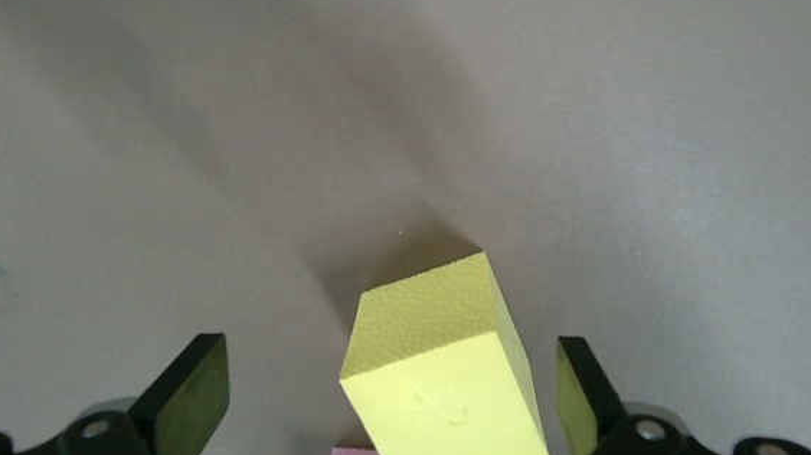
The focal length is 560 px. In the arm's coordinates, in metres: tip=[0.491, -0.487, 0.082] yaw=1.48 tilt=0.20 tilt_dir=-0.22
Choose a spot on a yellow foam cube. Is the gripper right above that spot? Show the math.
Yellow foam cube: at (437, 373)
Where the gripper would land: (407, 243)
Error right in the picture ≈ 0.013 m
Error up in the picture ≈ -0.024 m
Picture right, in the arm's axes = (cos(yaw), sin(yaw)) = (cos(1.48), sin(1.48)) = (0.091, 0.996)
Picture up, in the arm's axes = (-sin(yaw), cos(yaw)) = (-0.996, 0.091)
Move = error right × picture right + error up × picture up = 0.013 × (0.091, 0.996) + (-0.024) × (-0.996, 0.091) = (0.025, 0.011) m
Target = tip + move = (0.491, -0.487) + (0.025, 0.011) = (0.516, -0.476) m
Distance to move = √(0.025² + 0.011²) = 0.027 m
Lined up (within 0.02 m)? 0.027 ≥ 0.02, so no
